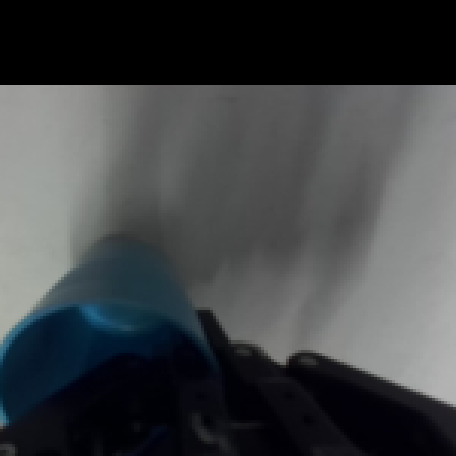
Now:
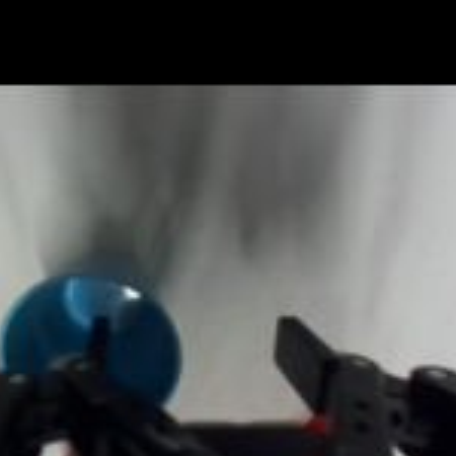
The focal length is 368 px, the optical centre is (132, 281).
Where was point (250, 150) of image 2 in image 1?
[193, 189]
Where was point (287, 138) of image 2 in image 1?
[233, 185]
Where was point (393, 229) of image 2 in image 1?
[326, 305]
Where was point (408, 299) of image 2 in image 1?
hidden
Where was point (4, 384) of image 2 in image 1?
on the gripper
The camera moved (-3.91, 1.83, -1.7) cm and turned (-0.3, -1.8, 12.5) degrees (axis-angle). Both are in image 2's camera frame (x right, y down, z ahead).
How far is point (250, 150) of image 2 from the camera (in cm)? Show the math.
In image 1: (193, 189)
Lens distortion: small
Without the rotation = (193, 189) rotated by (0.3, 1.8, -12.5) degrees = (183, 174)
Shift in x = 183 - 250 = -67 px
Pixels from centre = 183 - 132 = 51 px
Depth = (focal length * move right - pixels from centre * move ahead) / shift = (368 * (-3.91) - 51 * (-1.7)) / (-67) = (-1438.88 - (-86.7)) / (-67) = -1352.18 / (-67) = 20.2 cm
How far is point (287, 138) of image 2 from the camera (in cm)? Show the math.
In image 1: (233, 185)
Lens distortion: small
Without the rotation = (233, 185) rotated by (0.3, 1.8, -12.5) degrees = (222, 161)
Shift in x = 222 - 287 = -65 px
Pixels from centre = 222 - 132 = 90 px
Depth = (focal length * move right - pixels from centre * move ahead) / shift = (368 * (-3.91) - 90 * (-1.7)) / (-65) = (-1438.88 - (-153)) / (-65) = -1285.88 / (-65) = 19.8 cm
